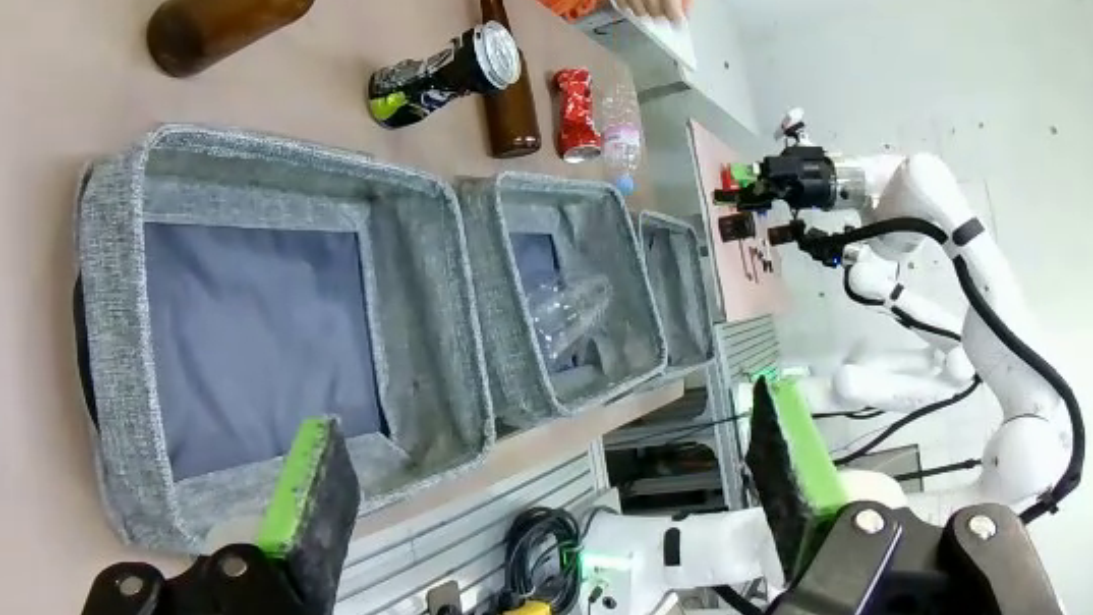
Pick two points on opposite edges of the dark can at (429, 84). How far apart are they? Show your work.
Actual size: about 13.6 cm
Edge pixels: (372, 110), (515, 46)
Size in the image = sqrt((515 - 372)^2 + (110 - 46)^2) = 157 px
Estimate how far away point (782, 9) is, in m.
3.291
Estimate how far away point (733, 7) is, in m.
3.285
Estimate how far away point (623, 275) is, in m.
0.858
